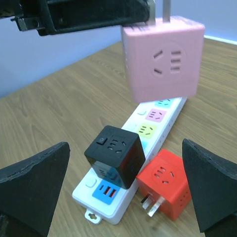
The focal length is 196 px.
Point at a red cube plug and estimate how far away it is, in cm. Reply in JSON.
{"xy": [165, 190], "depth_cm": 23.3}
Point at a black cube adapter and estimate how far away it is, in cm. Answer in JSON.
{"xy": [116, 156], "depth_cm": 24.8}
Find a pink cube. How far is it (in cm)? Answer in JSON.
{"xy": [163, 57], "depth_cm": 15.0}
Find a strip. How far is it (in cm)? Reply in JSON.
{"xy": [163, 115], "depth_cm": 37.0}
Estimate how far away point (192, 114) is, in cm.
39.9
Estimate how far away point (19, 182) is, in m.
0.087
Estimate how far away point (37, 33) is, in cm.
65.4
